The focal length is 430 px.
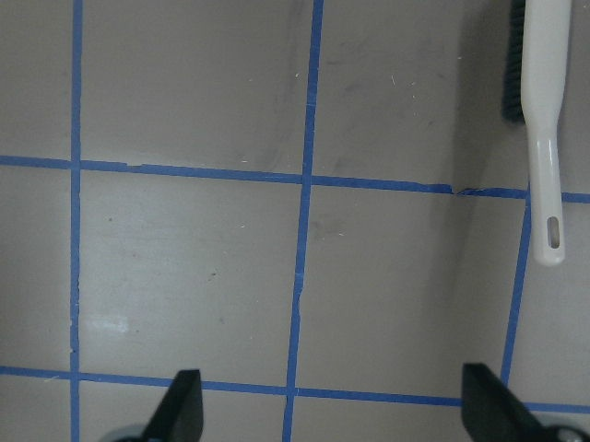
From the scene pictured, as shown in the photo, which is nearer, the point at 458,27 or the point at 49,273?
the point at 458,27

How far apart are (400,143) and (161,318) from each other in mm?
321

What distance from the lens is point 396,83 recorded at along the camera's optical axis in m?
0.437

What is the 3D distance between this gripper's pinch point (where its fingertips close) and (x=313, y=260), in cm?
30.4

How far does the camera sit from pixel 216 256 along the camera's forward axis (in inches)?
18.28

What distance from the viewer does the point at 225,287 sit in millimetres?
470

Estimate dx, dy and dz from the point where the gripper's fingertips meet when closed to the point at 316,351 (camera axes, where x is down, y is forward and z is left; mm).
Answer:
(87, 319, -11)

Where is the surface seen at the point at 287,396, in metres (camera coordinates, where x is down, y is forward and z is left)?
(0.199, 0.488, 0.010)

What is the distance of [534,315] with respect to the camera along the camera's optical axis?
0.471m

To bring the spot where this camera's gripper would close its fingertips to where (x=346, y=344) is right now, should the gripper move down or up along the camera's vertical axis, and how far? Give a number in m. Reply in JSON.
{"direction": "down", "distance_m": 0.079}

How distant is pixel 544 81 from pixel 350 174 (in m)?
0.194

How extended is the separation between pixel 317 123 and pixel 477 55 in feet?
0.573

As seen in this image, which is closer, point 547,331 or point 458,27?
point 458,27

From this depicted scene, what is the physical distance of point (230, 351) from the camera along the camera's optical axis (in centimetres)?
48.0

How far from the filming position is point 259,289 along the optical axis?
47.0 centimetres

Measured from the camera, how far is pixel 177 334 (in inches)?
18.82

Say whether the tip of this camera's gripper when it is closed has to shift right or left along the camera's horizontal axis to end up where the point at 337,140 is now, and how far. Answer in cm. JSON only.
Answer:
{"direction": "right", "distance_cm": 3.1}

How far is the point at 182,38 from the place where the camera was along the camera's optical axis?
432 millimetres

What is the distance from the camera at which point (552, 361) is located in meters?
0.479

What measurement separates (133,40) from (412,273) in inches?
14.94

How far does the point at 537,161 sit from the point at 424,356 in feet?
0.783

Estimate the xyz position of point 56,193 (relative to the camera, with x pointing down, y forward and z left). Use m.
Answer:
(-0.031, 0.456, 0.256)

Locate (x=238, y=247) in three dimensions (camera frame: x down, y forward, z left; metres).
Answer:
(0.027, 0.463, 0.063)

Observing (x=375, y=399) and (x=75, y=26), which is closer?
(x=75, y=26)

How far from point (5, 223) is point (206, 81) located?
0.267m
